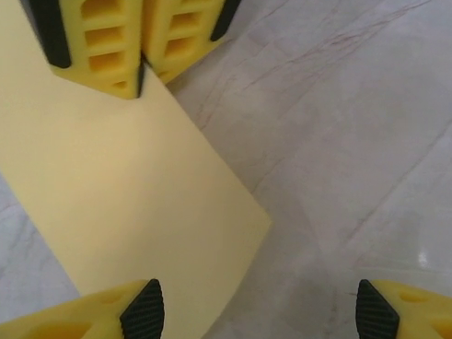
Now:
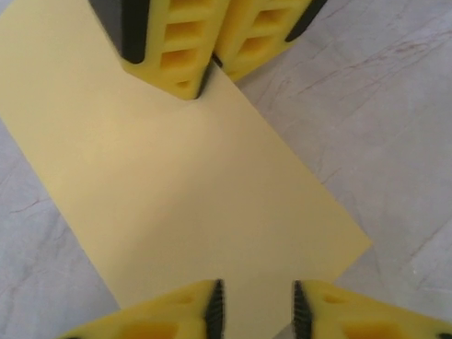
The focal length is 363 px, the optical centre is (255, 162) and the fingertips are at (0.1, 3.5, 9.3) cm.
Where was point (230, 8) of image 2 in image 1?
[149, 14]
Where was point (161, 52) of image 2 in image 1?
[87, 56]
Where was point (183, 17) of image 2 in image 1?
[100, 23]
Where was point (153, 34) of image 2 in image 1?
[73, 41]
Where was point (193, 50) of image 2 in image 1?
[121, 53]
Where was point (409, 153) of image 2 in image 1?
[345, 140]
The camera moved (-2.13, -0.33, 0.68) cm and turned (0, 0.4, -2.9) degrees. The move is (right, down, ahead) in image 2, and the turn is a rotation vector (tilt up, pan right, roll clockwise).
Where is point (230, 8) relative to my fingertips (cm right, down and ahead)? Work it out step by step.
In image 1: (149, 14)
Lens distortion: small
With the camera's turn undone = (149, 14) rotated by (0, -0.4, 2.9) degrees = (154, 8)
Shift in x = 154 - 230 = -76 px
Pixels from centre = 154 - 255 = -101 px
Depth = (focal length * move right - pixels from centre * move ahead) / shift = (363 * (-2.13) - (-101) * 0.68) / (-76) = (-773.19 - (-68.68)) / (-76) = -704.51 / (-76) = 9.3 cm
Right of the camera = (x - centre x) * depth / focal length = (230 - 255) * 9.3 / 363 = -0.6 cm
Down from the camera = (y - centre y) * depth / focal length = (8 - 162) * 9.3 / 363 = -3.9 cm
Offset = (right, down, depth) - fingertips = (-0.6, -3.9, 9.3) - (0.1, 3.5, 9.3) = (-0.7, -7.4, 0.0) cm
Would closing now pinch that exact spot? no
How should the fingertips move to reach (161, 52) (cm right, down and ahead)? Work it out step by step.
In image 1: (87, 56)
Lens distortion: small
With the camera's turn undone = (87, 56) rotated by (0, -0.4, 2.9) degrees = (90, 47)
Shift in x = 90 - 161 = -71 px
Pixels from centre = 90 - 255 = -165 px
Depth = (focal length * move right - pixels from centre * move ahead) / shift = (363 * (-2.13) - (-165) * 0.68) / (-71) = (-773.19 - (-112.2)) / (-71) = -660.99 / (-71) = 9.3 cm
Right of the camera = (x - centre x) * depth / focal length = (161 - 255) * 9.3 / 363 = -2.4 cm
Down from the camera = (y - centre y) * depth / focal length = (52 - 162) * 9.3 / 363 = -2.8 cm
Offset = (right, down, depth) - fingertips = (-2.4, -2.8, 9.3) - (0.1, 3.5, 9.3) = (-2.5, -6.3, 0.0) cm
Would closing now pinch that exact spot? no
